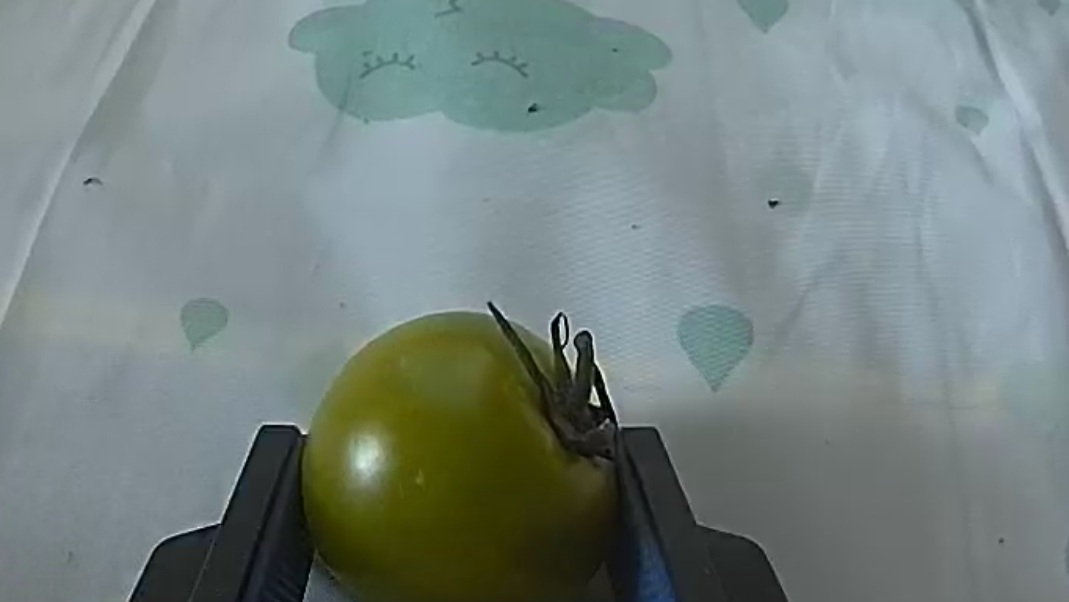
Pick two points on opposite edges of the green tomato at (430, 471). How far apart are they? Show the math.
True size ≈ 3.5 cm
Endpoints: (302, 476), (614, 464)
Size in pixels = √((614 − 302)² + (476 − 464)²) = 312 px
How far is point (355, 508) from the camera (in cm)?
10.0
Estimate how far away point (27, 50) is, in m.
0.19
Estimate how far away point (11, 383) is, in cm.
13.8
